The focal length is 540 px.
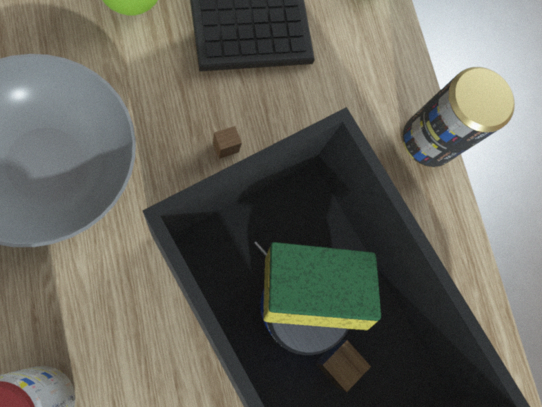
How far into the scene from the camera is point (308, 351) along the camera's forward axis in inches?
19.59

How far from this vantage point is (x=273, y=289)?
44.3 centimetres

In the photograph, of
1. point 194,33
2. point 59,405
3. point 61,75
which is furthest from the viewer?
point 194,33

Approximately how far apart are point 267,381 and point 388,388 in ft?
0.407

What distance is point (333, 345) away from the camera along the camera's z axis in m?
0.503

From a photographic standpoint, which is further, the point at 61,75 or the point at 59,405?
the point at 61,75

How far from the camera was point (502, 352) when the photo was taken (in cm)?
57.8

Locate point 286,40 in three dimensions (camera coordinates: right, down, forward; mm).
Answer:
(18, -182, 604)

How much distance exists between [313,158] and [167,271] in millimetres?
191

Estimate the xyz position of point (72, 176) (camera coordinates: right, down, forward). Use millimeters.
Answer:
(-201, -27, 547)

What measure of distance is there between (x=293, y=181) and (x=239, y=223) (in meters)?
0.075

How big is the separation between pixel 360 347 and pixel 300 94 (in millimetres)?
283

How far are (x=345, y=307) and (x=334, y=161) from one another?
15.8 centimetres

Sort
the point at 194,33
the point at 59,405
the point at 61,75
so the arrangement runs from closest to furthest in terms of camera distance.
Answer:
the point at 59,405 → the point at 61,75 → the point at 194,33

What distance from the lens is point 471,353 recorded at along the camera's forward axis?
471 mm

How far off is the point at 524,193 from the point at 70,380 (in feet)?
4.644

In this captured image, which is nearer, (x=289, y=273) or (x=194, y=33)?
(x=289, y=273)

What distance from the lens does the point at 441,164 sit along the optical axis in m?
0.600

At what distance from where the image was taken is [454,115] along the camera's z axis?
19.77 inches

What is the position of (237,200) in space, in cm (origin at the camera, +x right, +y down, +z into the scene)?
(-3.5, -0.3, 56.5)

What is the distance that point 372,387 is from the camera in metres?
0.546

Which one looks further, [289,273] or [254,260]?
[254,260]

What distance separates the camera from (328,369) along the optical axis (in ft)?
1.675
